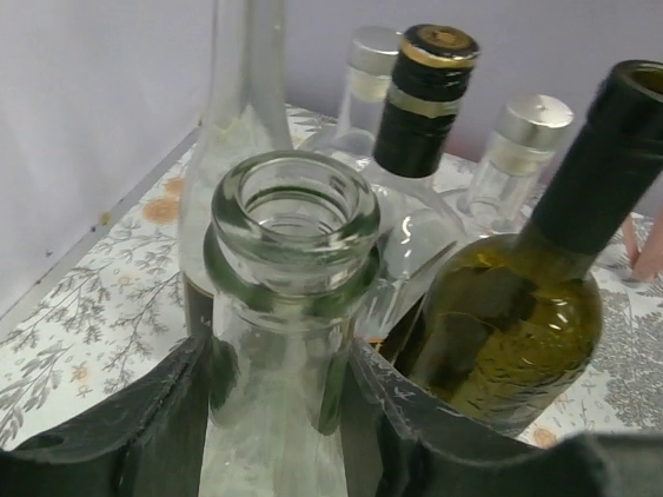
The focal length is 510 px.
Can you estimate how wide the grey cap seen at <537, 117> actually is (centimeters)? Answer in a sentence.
The true width of the grey cap seen at <537, 117> is 3.1 centimeters.

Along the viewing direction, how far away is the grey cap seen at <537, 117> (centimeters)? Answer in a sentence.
The grey cap seen at <537, 117> appears at a camera distance of 24.2 centimeters.

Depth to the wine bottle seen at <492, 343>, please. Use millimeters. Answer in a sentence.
Seen from the camera, the wine bottle seen at <492, 343> lies at a depth of 205 millimeters.

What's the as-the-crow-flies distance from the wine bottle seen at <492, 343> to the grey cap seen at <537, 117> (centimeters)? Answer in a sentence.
In the real scene, the wine bottle seen at <492, 343> and the grey cap seen at <537, 117> are separated by 11.7 centimeters, point to point.

